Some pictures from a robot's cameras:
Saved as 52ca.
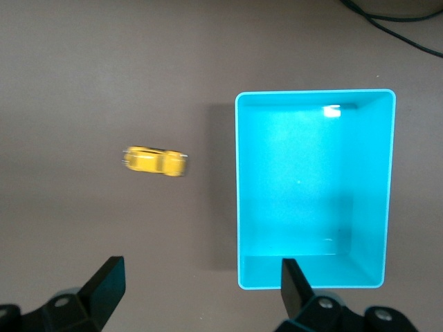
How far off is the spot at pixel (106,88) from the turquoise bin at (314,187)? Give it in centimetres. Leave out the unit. 44.0
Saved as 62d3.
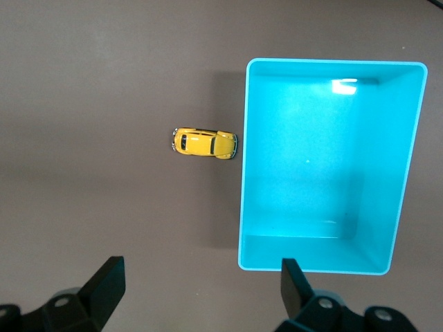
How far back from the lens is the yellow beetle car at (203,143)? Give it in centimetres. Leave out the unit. 45.1
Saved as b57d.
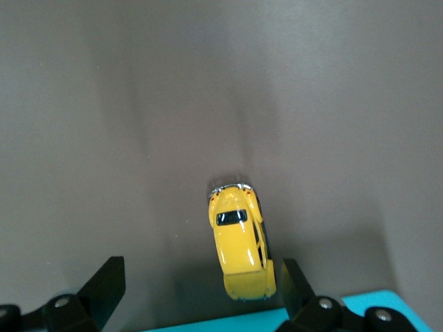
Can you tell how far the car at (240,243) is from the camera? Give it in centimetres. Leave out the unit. 22.5
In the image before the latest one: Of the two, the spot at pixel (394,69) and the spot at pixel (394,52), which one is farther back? spot at pixel (394,52)
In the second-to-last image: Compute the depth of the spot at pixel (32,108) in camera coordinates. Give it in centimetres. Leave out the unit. 48.3
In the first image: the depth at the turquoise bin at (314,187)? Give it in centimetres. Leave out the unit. 51.9
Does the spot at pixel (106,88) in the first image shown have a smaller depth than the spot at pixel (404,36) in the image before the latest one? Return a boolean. false
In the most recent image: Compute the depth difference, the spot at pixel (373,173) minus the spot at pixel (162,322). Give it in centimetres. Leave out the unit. -5.9
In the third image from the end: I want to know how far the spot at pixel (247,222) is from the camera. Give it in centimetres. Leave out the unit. 53.1
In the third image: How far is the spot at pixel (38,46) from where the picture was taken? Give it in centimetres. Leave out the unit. 26.8
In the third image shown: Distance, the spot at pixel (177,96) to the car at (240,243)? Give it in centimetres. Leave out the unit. 14.4
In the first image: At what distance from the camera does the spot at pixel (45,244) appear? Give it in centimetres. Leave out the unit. 55.1
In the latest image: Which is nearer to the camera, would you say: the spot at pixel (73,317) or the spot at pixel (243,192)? spot at pixel (73,317)
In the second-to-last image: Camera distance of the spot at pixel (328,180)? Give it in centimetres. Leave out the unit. 49.2
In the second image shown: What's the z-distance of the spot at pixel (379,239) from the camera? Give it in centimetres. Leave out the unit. 43.7
